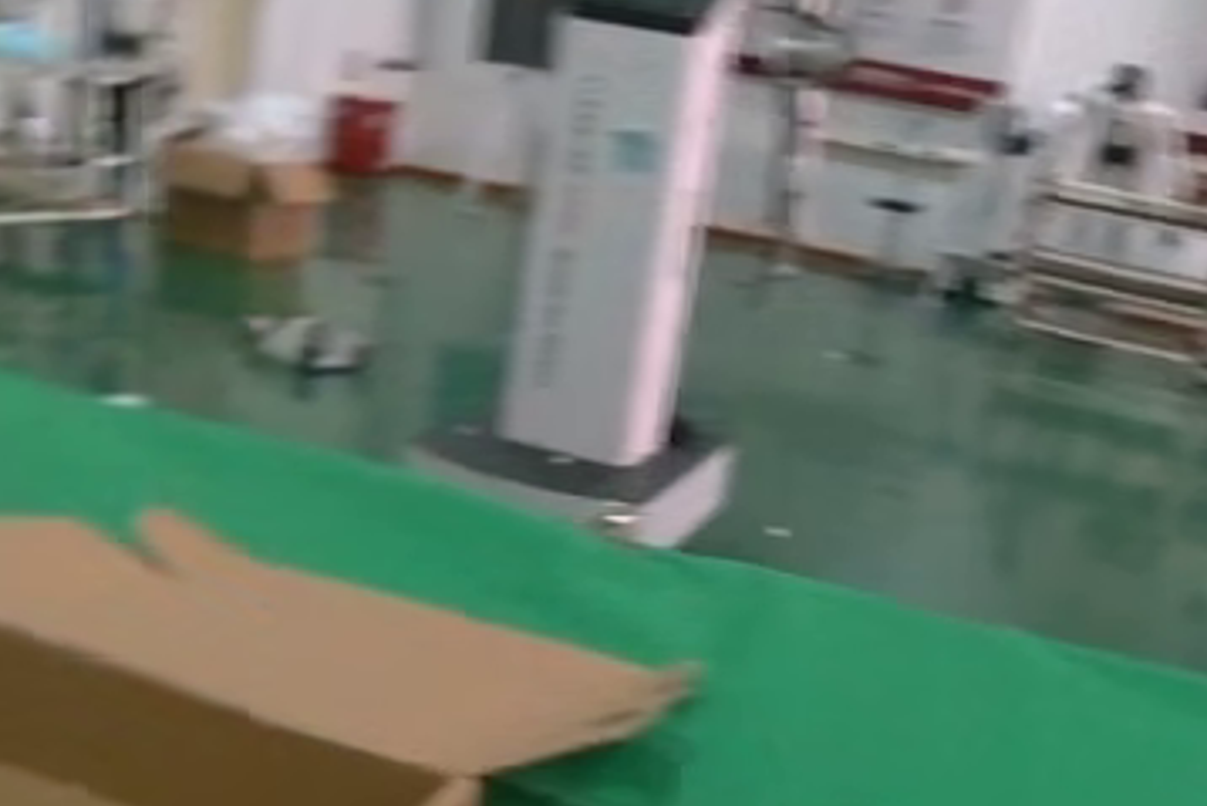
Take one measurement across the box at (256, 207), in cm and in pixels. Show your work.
Physical span ≈ 61.2 cm
Endpoints: (166, 189), (318, 220)
Span in pixels = √((318 - 166)² + (220 - 189)²) = 155 px
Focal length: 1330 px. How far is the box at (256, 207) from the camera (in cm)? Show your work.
Distance = focal length × physical span / span in pixels = 1330 × 61.2 / 155 = 525.1 cm
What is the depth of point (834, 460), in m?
3.948
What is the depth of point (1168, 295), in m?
5.917
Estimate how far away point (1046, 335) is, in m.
6.023
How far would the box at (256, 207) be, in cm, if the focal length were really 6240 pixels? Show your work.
Distance = focal length × physical span / span in pixels = 6240 × 61.2 / 155 = 2463.8 cm
